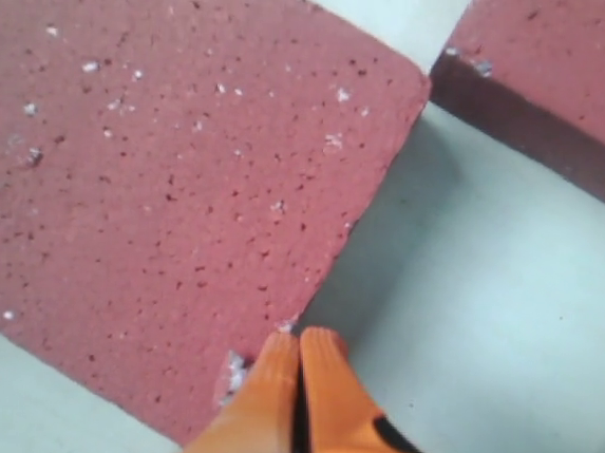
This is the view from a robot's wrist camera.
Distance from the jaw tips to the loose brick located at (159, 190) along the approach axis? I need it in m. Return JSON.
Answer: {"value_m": 0.032}
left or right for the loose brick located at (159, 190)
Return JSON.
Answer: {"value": "left"}
